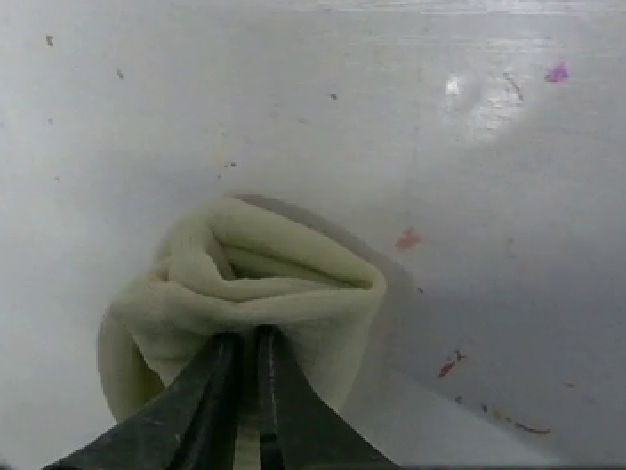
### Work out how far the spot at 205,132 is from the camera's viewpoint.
Estimated at 15.5 centimetres.

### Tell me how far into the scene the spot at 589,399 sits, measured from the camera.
About 12.6 centimetres from the camera.

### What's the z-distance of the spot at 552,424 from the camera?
Roughly 13.3 centimetres.

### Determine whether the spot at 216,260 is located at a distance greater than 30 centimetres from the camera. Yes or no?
no

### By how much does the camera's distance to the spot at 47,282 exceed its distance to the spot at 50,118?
3.7 centimetres.

